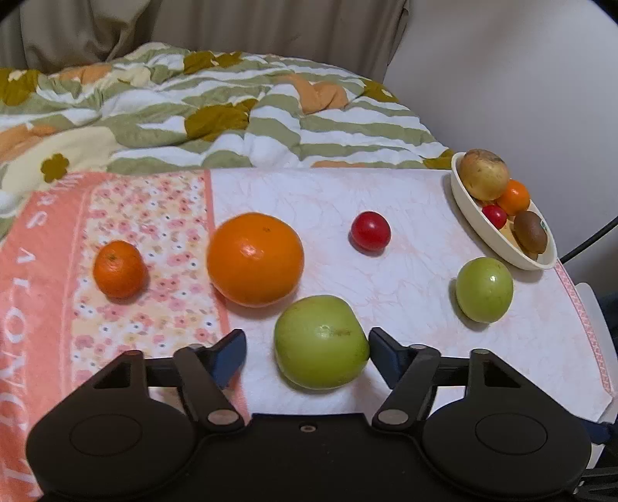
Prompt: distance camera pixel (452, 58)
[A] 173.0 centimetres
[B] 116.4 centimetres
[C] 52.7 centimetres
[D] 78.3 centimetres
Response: D

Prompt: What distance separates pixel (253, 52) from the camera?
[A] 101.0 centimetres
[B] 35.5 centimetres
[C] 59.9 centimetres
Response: A

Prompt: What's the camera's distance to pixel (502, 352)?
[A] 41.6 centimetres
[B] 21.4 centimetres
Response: B

